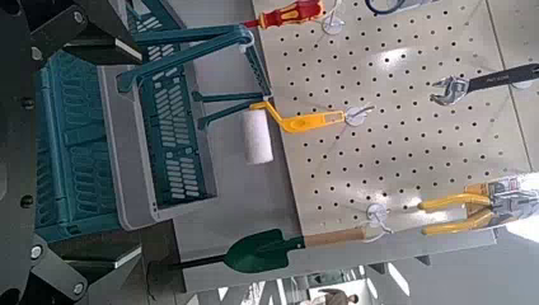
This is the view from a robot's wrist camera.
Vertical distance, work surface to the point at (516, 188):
10.8cm.
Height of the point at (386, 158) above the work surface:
2.9cm.
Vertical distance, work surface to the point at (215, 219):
0.0cm.
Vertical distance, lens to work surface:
53.9cm.
